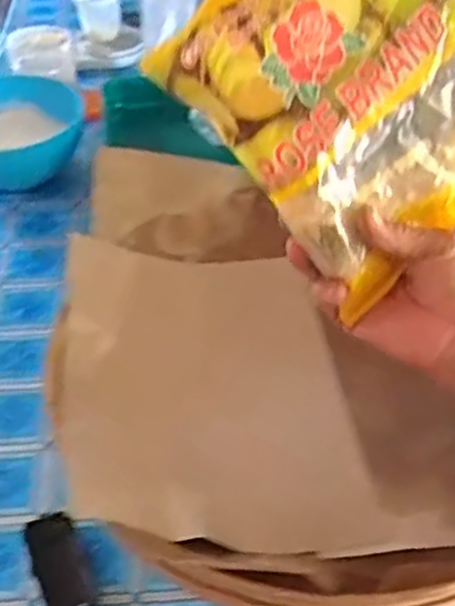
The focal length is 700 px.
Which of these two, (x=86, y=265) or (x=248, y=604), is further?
(x=86, y=265)

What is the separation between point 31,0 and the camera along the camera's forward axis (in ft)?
5.833

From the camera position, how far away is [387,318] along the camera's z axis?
0.458 metres

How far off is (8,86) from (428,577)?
1.018 metres

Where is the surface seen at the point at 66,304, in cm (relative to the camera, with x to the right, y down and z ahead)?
(-15.8, 0.3, 68.0)

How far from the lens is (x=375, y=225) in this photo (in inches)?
16.91

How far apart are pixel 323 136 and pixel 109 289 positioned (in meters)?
0.374

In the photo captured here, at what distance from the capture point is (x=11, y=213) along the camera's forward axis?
1.058 meters

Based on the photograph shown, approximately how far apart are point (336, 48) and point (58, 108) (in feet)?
2.881

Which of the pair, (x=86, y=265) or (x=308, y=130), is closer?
(x=308, y=130)

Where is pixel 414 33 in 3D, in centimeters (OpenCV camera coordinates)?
(10.0, -14.3, 39.7)

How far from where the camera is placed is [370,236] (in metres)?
0.436

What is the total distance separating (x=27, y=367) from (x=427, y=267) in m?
0.544

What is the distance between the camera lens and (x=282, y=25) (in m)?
0.382

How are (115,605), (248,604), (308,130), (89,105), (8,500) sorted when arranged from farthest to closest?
(89,105) → (8,500) → (115,605) → (248,604) → (308,130)

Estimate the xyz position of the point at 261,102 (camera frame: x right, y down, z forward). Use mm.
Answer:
(17, -104, 385)

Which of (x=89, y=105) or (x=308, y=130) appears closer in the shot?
(x=308, y=130)

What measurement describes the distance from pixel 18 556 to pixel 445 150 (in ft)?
1.719

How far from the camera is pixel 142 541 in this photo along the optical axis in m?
0.504

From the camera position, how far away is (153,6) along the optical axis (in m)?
1.341

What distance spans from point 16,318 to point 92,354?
279 mm

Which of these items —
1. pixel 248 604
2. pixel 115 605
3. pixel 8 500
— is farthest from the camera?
pixel 8 500

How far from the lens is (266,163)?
403 mm
